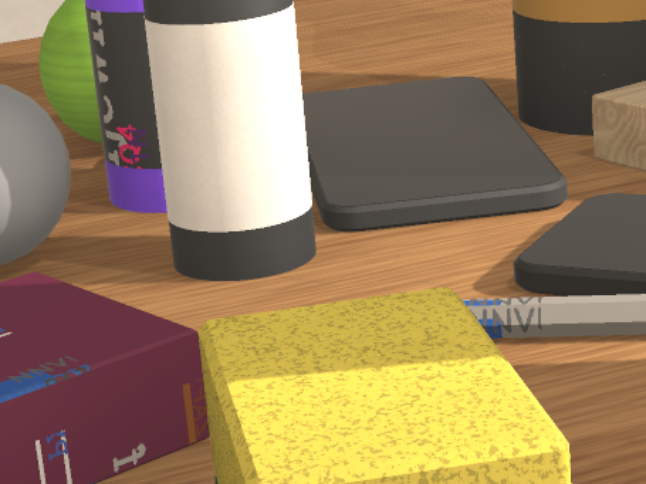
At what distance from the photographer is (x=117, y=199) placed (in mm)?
626

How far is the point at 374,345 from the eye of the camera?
14.65 inches

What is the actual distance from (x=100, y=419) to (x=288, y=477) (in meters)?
0.11

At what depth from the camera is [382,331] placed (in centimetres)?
37.9

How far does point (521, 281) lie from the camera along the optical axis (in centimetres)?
51.3

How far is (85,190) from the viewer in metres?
0.65

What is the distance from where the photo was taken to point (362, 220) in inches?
22.66

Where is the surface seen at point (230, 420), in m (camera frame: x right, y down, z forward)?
(-0.017, 0.033, 0.346)

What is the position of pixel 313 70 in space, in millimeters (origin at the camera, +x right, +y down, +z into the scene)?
(-4, -72, 798)

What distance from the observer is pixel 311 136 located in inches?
25.96

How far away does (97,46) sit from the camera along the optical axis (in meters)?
0.61

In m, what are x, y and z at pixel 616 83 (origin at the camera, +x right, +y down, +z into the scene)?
(0.101, -0.055, 0.651)

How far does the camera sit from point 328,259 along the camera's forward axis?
556 mm
